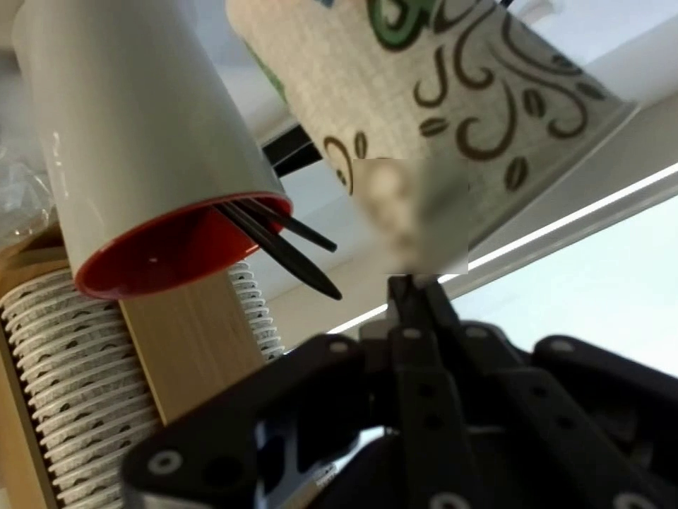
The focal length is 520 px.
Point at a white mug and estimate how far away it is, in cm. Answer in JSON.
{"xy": [155, 156], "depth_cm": 17.1}
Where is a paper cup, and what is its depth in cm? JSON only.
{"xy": [29, 287], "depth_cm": 34.8}
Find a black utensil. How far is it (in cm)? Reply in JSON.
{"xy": [274, 244], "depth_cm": 23.4}
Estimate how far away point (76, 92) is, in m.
0.180
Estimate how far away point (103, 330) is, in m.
0.361
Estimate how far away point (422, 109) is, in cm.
13.7
